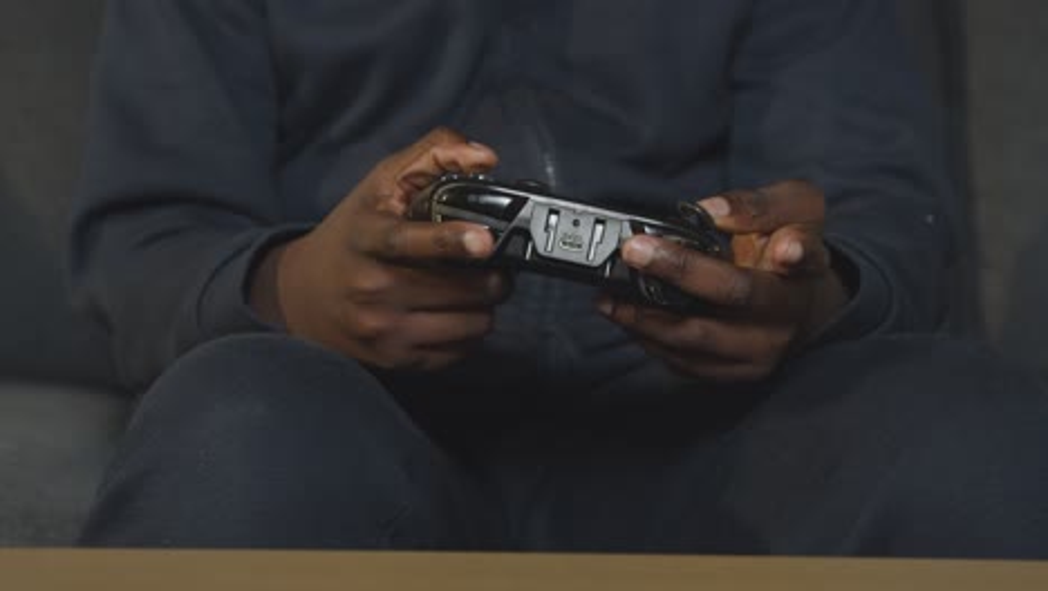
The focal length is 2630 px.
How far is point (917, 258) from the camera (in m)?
1.535
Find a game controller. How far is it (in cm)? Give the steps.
Pixel: (567, 233)
Edges: (417, 198), (726, 256)
Size in the image = √((726 − 417)² + (256 − 198)²) = 314 px
Actual size ≈ 15.0 cm
Depth = focal length × actual size ÷ size in the image = 2630 × 15.0 ÷ 314 = 125.6 cm
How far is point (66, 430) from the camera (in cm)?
167.9
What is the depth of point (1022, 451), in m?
1.275
